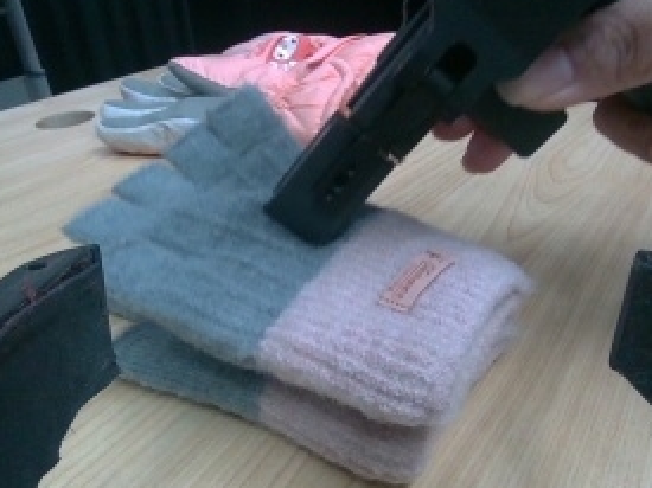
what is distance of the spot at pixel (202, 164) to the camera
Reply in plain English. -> From where the picture was taken, the spot at pixel (202, 164) is about 20.2 centimetres away.
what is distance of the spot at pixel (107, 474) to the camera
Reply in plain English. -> From where the picture was taken, the spot at pixel (107, 474) is about 14.8 centimetres away.
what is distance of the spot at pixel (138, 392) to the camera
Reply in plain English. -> From where the picture was taken, the spot at pixel (138, 392) is about 17.5 centimetres away.
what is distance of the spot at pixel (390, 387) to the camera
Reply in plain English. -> From where the picture was taken, the spot at pixel (390, 387) is about 13.1 centimetres away.
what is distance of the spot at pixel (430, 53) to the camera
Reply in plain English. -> From where the picture was taken, the spot at pixel (430, 53) is about 12.3 centimetres away.
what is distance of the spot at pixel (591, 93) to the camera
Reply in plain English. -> From where the picture was taken, the spot at pixel (591, 93) is about 13.8 centimetres away.
